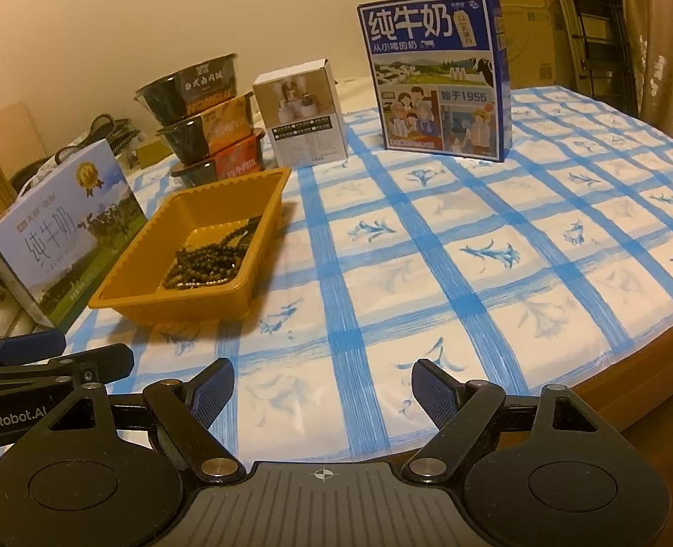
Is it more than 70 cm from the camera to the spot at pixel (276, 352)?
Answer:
Nope
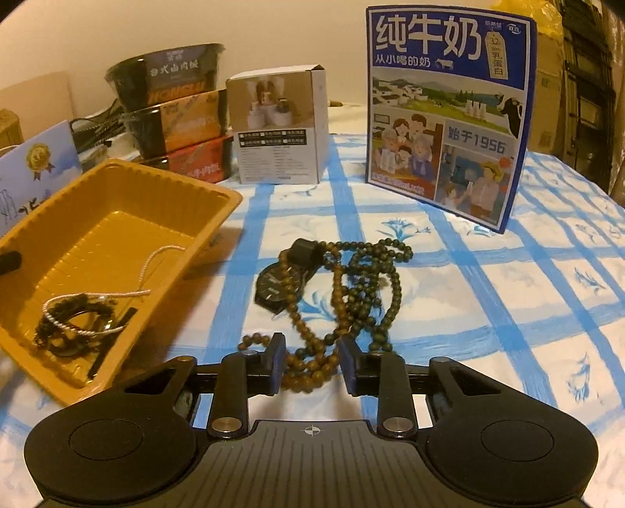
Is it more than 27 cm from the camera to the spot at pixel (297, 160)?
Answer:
Yep
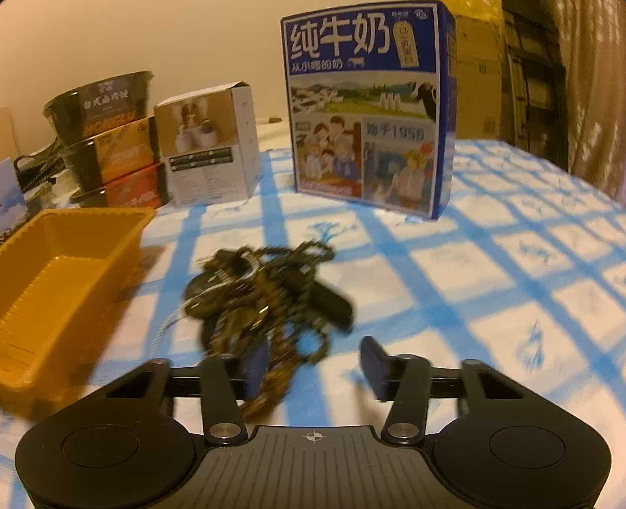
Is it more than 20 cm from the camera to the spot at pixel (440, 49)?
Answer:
Yep
